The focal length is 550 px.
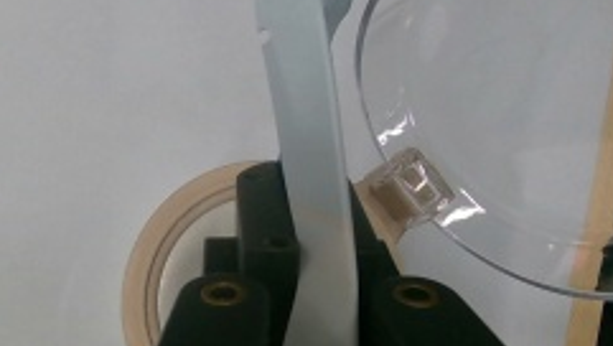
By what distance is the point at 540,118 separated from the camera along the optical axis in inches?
11.27

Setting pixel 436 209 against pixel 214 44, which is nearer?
pixel 436 209

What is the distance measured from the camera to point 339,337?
0.081m

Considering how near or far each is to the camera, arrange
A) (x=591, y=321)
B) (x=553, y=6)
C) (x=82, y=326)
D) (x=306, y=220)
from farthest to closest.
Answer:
1. (x=553, y=6)
2. (x=591, y=321)
3. (x=82, y=326)
4. (x=306, y=220)

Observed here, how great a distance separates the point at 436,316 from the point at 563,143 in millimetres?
239

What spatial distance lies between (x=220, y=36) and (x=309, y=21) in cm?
16.7

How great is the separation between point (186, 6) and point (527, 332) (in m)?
0.221

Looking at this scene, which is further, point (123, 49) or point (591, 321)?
point (591, 321)

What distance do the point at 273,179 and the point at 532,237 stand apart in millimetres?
66

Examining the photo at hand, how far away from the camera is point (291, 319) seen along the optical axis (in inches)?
3.26

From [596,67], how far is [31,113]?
10.83 inches

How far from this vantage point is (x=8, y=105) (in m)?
0.237

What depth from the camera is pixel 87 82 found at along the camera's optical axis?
246 mm

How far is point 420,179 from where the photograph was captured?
148mm

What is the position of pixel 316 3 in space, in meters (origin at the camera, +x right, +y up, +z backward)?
(0.001, 0.031, -0.106)

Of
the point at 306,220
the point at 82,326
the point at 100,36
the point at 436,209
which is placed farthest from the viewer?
the point at 100,36

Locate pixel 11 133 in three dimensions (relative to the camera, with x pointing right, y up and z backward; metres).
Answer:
(-0.131, 0.018, -0.235)

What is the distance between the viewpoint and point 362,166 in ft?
0.877

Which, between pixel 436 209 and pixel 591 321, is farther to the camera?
pixel 591 321

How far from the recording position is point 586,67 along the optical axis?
0.297 meters

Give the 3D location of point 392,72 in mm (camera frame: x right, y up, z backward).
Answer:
(19, 22, -130)

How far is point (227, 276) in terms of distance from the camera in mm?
81
